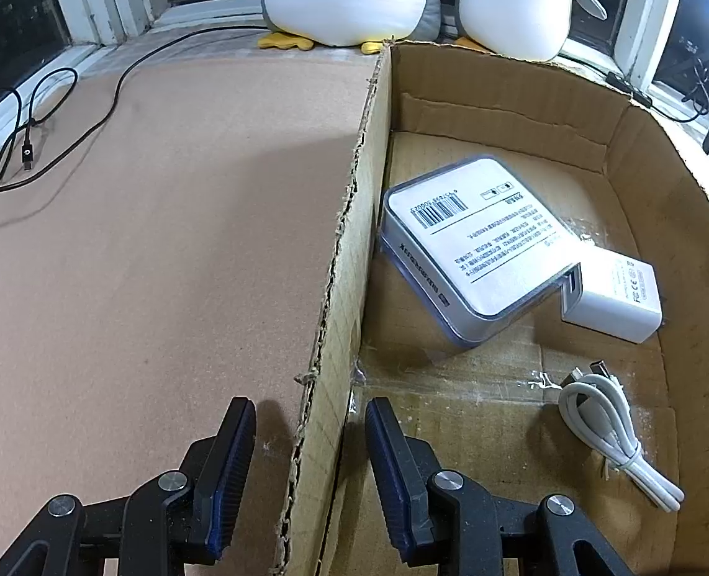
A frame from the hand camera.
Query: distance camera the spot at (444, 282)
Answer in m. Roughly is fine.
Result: 0.13 meters
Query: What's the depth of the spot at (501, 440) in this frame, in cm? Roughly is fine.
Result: 12 centimeters
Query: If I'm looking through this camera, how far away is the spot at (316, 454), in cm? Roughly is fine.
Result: 8 centimeters
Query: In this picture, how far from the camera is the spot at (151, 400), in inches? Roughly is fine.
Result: 5 inches
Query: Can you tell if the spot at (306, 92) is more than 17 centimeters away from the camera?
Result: yes
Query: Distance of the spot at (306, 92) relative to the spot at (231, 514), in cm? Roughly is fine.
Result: 27 centimeters
